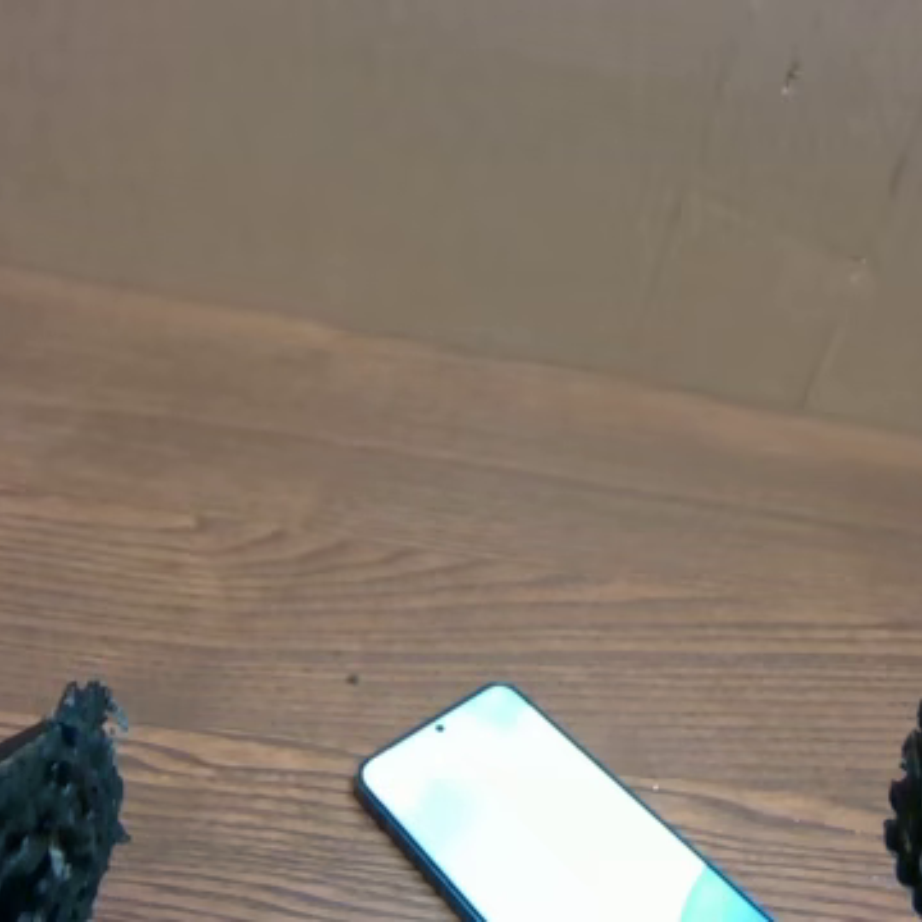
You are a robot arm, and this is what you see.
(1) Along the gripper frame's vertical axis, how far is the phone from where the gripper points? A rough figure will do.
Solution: 16cm down.
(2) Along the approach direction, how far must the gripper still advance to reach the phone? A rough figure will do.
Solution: Approx. 12cm.
